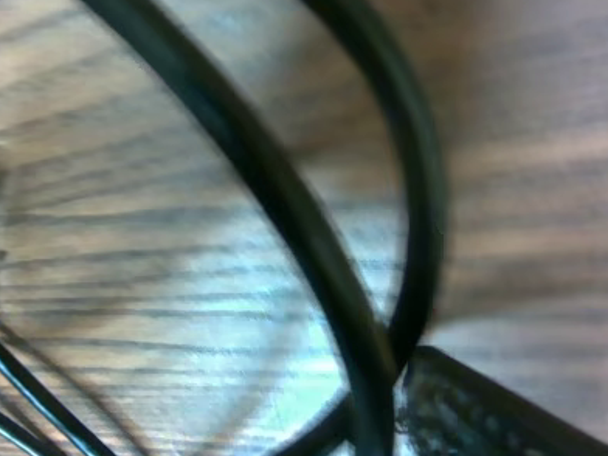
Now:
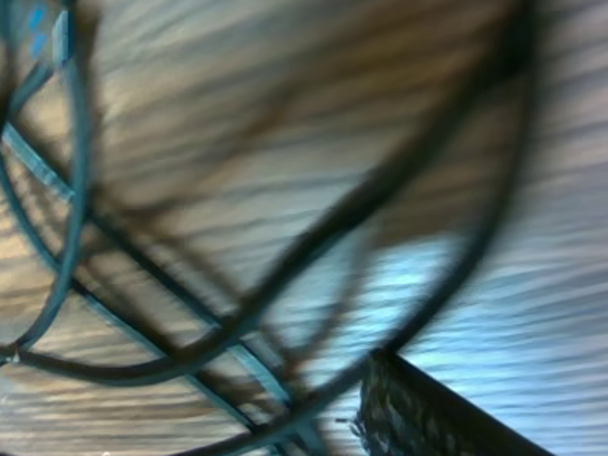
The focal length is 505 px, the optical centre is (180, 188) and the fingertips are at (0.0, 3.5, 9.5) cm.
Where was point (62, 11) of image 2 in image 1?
out of view
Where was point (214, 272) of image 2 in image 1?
[100, 401]
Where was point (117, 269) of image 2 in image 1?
[5, 383]
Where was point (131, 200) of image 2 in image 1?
[21, 331]
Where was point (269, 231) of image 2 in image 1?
[156, 378]
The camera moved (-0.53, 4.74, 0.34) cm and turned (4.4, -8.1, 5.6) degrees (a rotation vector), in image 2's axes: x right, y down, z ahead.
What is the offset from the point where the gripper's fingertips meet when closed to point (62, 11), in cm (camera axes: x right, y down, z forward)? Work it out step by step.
Same point in image 1: out of view, so can't triangulate
Estimated depth ≈ 10.5 cm
Right of the camera = (x - centre x) · depth / focal length = (62 - 180) · 10.5 / 505 = -2.5 cm
Down from the camera = (y - centre y) · depth / focal length = (11 - 188) · 10.5 / 505 = -3.7 cm
Offset = (right, down, depth) - fingertips = (-2.5, -3.7, 10.5) - (0.0, 3.5, 9.5) = (-2.5, -7.2, 1.0) cm
Between the fingers? no
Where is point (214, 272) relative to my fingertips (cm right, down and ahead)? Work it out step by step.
Same point in image 1: (100, 401)
Lens distortion: small
With the camera's turn undone = (100, 401) rotated by (-4.4, 8.1, -5.6) degrees = (194, 450)
Shift in y = 450 - 272 = 178 px
Pixels from centre = 450 - 188 = 262 px
Depth = (focal length · move down - pixels from centre · move ahead) / shift = (505 · 4.74 - 262 · 0.34) / 178 = (2393.7 - 89.08) / 178 = 2304.62 / 178 = 12.9 cm
Right of the camera = (x - centre x) · depth / focal length = (214 - 180) · 12.9 / 505 = 0.9 cm
Down from the camera = (y - centre y) · depth / focal length = (272 - 188) · 12.9 / 505 = 2.1 cm
Offset = (right, down, depth) - fingertips = (0.9, 2.1, 12.9) - (0.0, 3.5, 9.5) = (0.9, -1.4, 3.4) cm
Between the fingers? no
